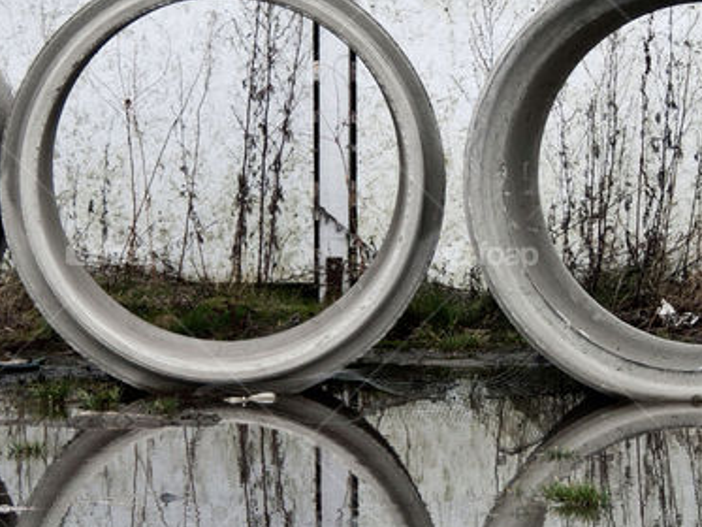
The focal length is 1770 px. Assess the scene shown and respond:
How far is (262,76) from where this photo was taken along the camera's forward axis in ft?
27.1

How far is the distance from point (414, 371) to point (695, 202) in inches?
71.9

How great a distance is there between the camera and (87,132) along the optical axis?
8.47 metres

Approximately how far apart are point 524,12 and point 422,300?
1433mm

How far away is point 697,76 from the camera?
8.14m

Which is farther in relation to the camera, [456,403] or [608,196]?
[608,196]

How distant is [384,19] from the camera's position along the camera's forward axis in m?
8.30

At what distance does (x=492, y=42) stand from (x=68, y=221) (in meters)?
2.18

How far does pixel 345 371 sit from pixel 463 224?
134cm

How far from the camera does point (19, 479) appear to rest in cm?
497

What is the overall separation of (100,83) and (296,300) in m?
1.39

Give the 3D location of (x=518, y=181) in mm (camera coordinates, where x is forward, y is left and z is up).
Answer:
(6708, -637, 311)

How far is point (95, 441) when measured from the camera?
5.56m

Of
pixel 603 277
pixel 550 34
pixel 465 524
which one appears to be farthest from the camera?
pixel 603 277

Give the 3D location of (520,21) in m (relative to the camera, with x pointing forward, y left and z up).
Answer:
(8.20, -0.79, 1.12)

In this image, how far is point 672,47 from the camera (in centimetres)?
814

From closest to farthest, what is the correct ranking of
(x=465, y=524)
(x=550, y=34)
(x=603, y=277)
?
(x=465, y=524) < (x=550, y=34) < (x=603, y=277)

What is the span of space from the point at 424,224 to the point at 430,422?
0.77 metres

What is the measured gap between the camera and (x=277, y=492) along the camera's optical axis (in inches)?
189

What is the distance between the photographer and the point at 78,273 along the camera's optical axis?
6.64 metres

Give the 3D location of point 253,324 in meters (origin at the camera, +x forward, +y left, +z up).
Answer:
(7.81, 0.43, -0.27)

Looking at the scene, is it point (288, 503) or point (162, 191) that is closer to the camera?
point (288, 503)
